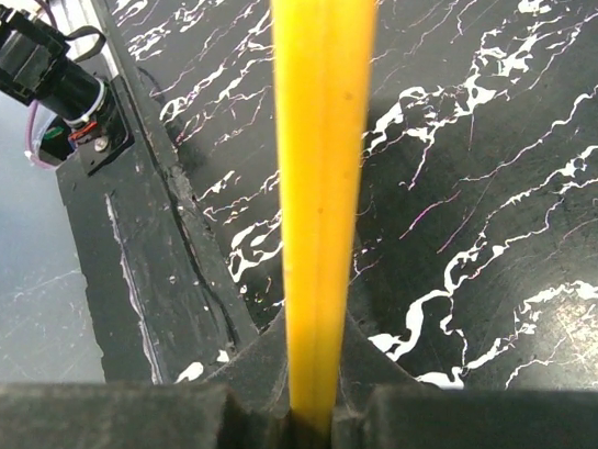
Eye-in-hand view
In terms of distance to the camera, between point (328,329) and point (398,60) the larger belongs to point (398,60).
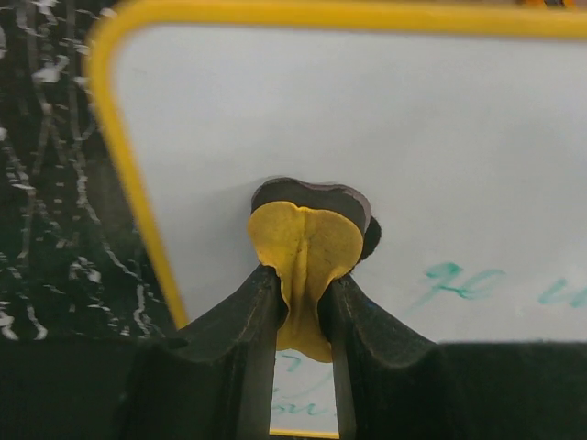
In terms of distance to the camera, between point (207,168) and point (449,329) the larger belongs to point (449,329).
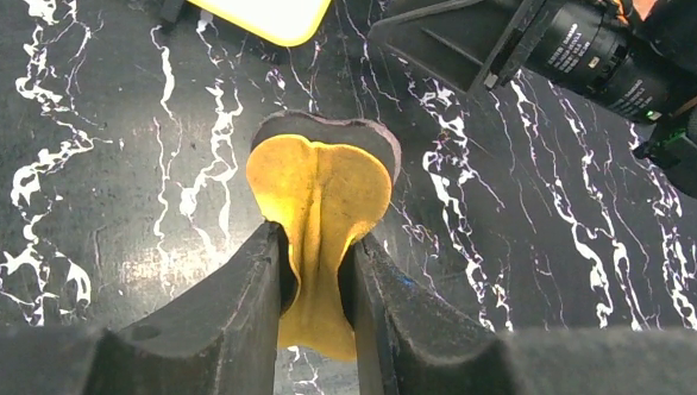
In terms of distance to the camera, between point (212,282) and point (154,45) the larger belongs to point (154,45).
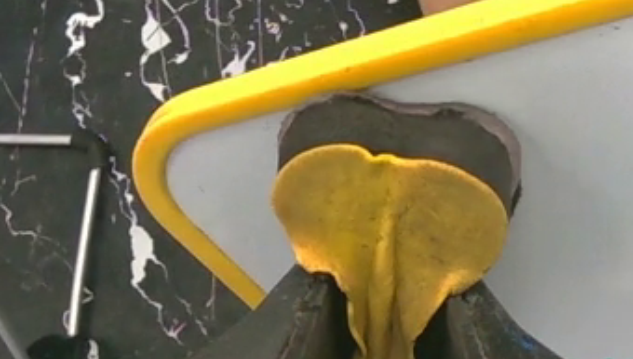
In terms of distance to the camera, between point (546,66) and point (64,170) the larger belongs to point (64,170).
